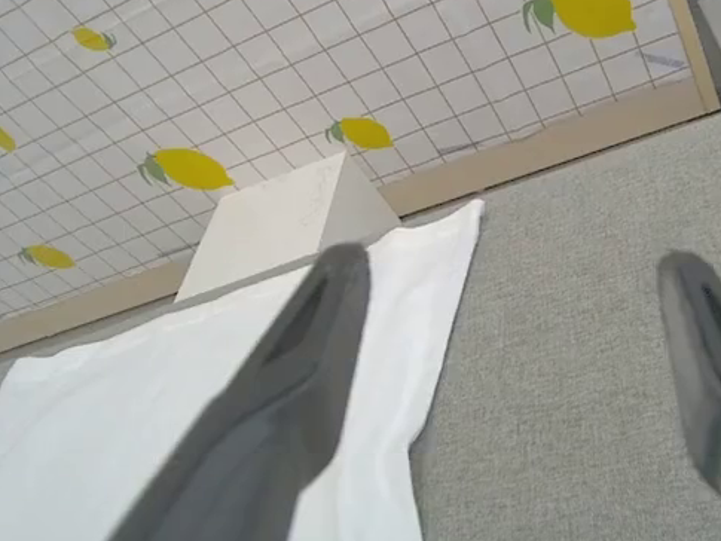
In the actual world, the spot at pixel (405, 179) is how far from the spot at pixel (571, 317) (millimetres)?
744 mm
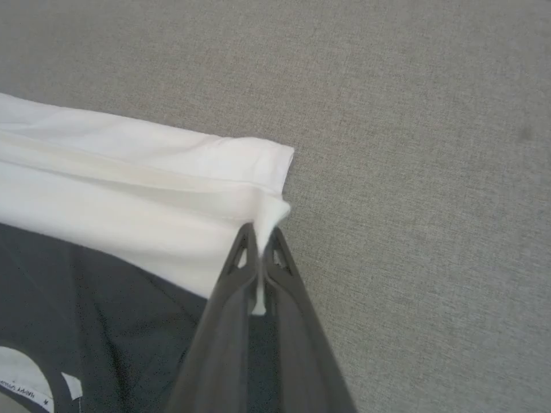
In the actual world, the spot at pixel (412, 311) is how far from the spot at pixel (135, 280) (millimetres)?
182 mm
